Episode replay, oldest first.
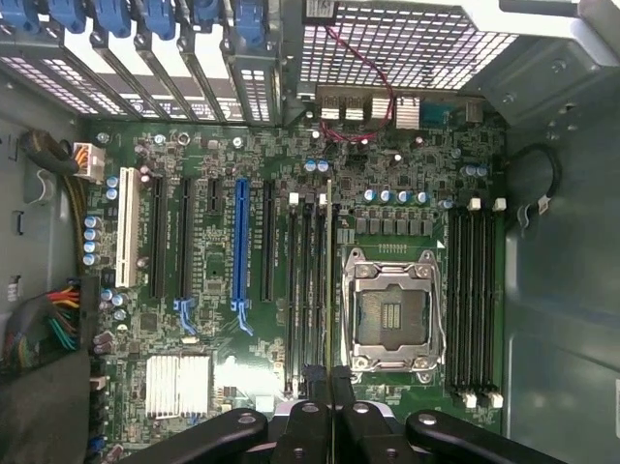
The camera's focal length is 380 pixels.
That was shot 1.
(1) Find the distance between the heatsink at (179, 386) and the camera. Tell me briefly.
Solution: Roughly 10.8 in from the viewpoint.
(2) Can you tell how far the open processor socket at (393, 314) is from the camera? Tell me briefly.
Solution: Approximately 11.5 in.
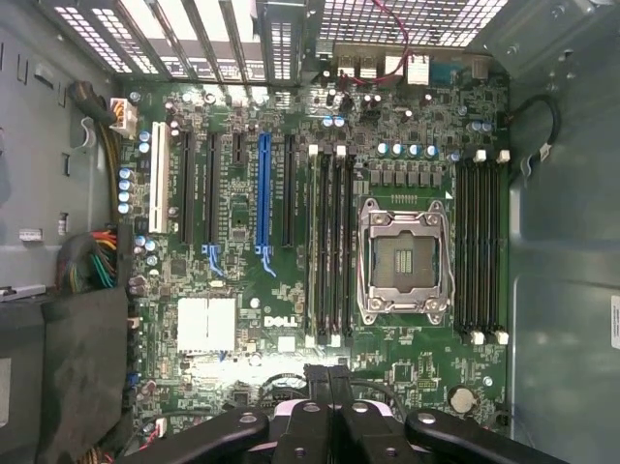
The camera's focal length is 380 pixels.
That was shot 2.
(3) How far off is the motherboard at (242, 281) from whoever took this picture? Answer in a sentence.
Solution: I'd say 12.3 in.
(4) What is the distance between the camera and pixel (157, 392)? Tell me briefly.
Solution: 12.1 in or so.
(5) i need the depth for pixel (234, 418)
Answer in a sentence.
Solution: Pixel (234, 418) sits about 3.6 in away.
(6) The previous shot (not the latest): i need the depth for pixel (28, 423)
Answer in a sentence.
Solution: Pixel (28, 423) sits about 7.8 in away.
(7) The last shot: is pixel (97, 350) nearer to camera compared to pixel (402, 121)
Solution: yes
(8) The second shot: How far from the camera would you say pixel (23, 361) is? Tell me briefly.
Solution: Roughly 7.1 in.
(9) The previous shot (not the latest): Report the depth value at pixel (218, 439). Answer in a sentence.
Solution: Its depth is about 3.3 in.
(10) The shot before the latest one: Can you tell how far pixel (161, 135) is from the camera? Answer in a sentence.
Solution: I'd say 11.3 in.
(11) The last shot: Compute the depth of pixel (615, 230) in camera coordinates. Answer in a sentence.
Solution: Pixel (615, 230) sits about 8.8 in away.
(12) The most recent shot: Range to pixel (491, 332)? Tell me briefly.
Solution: Roughly 12.2 in.
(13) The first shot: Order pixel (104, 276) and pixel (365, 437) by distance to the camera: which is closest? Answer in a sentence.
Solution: Pretty sure it's pixel (365, 437).
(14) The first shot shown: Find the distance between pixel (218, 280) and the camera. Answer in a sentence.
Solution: It's roughly 11.3 in from the lens.
